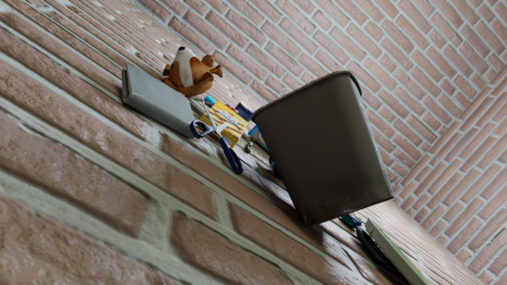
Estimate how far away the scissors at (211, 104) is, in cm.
88.5
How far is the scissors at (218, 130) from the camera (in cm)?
63.7
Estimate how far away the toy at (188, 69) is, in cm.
86.0
